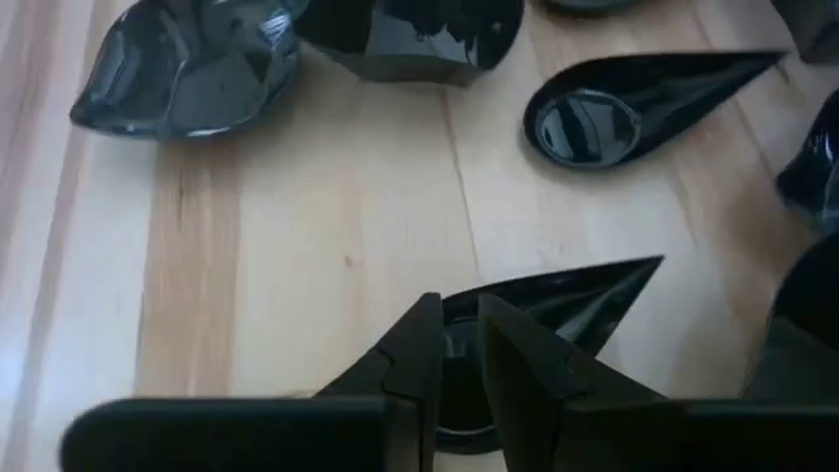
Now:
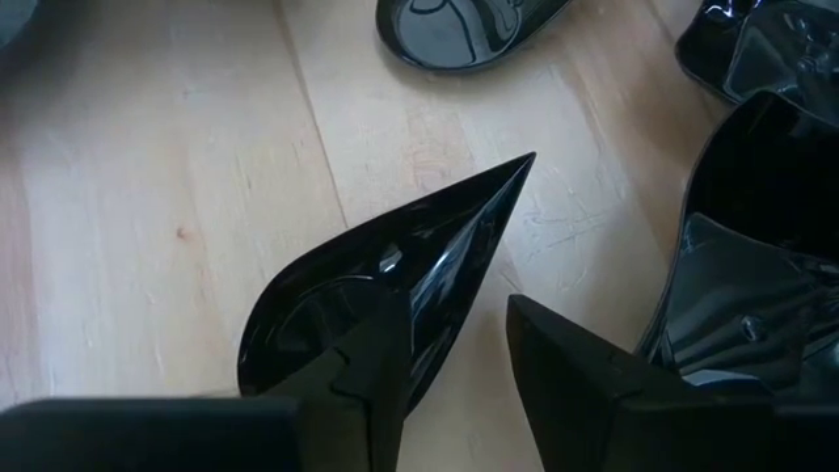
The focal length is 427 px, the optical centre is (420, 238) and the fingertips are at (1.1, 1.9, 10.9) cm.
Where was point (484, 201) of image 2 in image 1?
[612, 283]
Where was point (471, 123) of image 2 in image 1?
[590, 212]
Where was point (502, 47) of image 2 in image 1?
[623, 155]
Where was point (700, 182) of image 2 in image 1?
[786, 296]
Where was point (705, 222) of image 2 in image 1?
[790, 328]
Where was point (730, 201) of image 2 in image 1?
[813, 311]
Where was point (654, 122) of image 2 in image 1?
[746, 233]
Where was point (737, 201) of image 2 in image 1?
[820, 312]
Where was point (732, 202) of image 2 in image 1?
[815, 312]
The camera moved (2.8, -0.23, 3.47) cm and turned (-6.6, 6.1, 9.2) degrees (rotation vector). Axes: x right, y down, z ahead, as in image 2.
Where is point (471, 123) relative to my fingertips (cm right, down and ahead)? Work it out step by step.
Match in image 1: (590, 212)
Lens distortion: small
Without the rotation = (590, 212) rotated by (6.6, -6.1, -9.2) degrees = (532, 141)
Shift in x = 532 - 471 = 61 px
Pixels from centre = 532 - 420 = 112 px
Depth = (focal length · move right - pixels from centre · move ahead) / shift = (427 · 2.8 - 112 · 3.47) / 61 = (1195.6 - 388.64) / 61 = 806.96 / 61 = 13.2 cm
Right of the camera = (x - centre x) · depth / focal length = (471 - 420) · 13.2 / 427 = 1.6 cm
Down from the camera = (y - centre y) · depth / focal length = (123 - 238) · 13.2 / 427 = -3.6 cm
From the fingertips = (right, down, depth) - fingertips = (1.6, -3.6, 13.2) - (1.1, 1.9, 10.9) = (0.5, -5.5, 2.3) cm
Between the fingers? no
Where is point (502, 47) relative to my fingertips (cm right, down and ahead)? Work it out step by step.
Match in image 1: (623, 155)
Lens distortion: small
Without the rotation = (623, 155) rotated by (6.6, -6.1, -9.2) degrees = (556, 79)
Shift in x = 556 - 502 = 54 px
Pixels from centre = 556 - 420 = 136 px
Depth = (focal length · move right - pixels from centre · move ahead) / shift = (427 · 2.8 - 136 · 3.47) / 54 = (1195.6 - 471.92) / 54 = 723.68 / 54 = 13.4 cm
Right of the camera = (x - centre x) · depth / focal length = (502 - 420) · 13.4 / 427 = 2.6 cm
Down from the camera = (y - centre y) · depth / focal length = (47 - 238) · 13.4 / 427 = -6.0 cm
From the fingertips = (right, down, depth) - fingertips = (2.6, -6.0, 13.4) - (1.1, 1.9, 10.9) = (1.5, -7.9, 2.5) cm
Between the fingers? no
